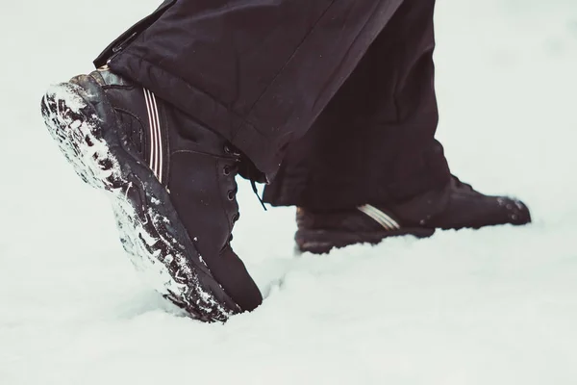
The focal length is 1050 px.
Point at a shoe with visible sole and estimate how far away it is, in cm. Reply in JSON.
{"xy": [159, 189], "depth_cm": 102.7}
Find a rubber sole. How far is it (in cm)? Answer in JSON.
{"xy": [134, 204], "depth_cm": 100.9}
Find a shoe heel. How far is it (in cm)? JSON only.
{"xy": [80, 136], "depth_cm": 98.6}
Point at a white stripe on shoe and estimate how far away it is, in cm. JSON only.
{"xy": [154, 135], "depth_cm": 103.0}
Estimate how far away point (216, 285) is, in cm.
107.2
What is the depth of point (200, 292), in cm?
105.3
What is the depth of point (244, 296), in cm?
110.1
